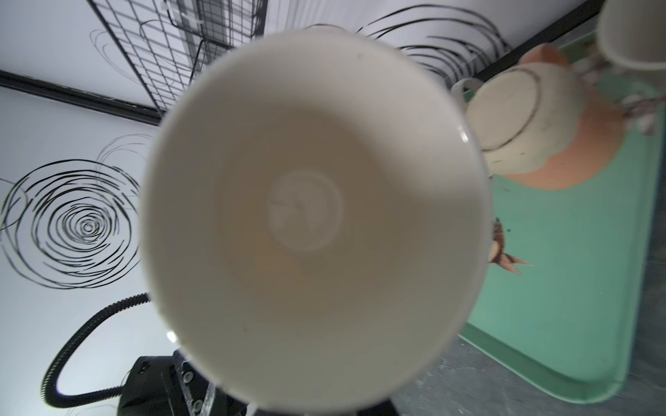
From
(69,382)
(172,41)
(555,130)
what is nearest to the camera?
(555,130)

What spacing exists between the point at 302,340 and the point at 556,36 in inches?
16.04

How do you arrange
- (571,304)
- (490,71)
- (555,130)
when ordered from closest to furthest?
1. (555,130)
2. (571,304)
3. (490,71)

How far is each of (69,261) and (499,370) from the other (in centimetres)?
91.7

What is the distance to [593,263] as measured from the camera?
0.198 m

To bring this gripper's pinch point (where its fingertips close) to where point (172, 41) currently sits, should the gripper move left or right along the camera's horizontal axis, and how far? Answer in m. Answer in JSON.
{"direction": "left", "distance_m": 0.266}

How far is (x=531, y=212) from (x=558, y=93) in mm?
124

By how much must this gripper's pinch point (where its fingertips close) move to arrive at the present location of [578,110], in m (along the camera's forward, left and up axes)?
(0.076, -0.185, 0.117)

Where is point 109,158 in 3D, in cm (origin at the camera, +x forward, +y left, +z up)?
(64.3, 59.9, 12.6)

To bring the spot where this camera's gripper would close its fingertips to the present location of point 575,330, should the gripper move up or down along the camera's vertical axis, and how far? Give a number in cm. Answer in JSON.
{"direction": "down", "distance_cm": 4.9}

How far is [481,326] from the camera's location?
0.907 feet

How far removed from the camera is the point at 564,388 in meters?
0.197

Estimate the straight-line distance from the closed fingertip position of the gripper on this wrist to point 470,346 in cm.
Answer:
28.5

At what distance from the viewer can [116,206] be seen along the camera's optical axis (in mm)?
639

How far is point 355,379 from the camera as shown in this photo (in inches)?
2.25

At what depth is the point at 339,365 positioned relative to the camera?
0.062 m

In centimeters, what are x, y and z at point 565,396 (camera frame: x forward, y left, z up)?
(19.0, -19.7, -14.5)

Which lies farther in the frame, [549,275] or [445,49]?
[445,49]

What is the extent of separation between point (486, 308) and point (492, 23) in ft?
1.104

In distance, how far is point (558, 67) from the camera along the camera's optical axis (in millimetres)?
177

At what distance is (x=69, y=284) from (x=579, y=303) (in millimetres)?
965

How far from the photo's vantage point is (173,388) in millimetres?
198

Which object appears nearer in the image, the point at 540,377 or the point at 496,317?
the point at 540,377

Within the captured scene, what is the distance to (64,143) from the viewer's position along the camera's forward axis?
612 millimetres

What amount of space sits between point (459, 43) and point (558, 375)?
38.6 centimetres

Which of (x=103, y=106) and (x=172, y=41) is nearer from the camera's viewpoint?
(x=172, y=41)

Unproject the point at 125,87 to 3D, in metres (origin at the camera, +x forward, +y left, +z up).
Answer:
(0.591, 0.511, 0.285)
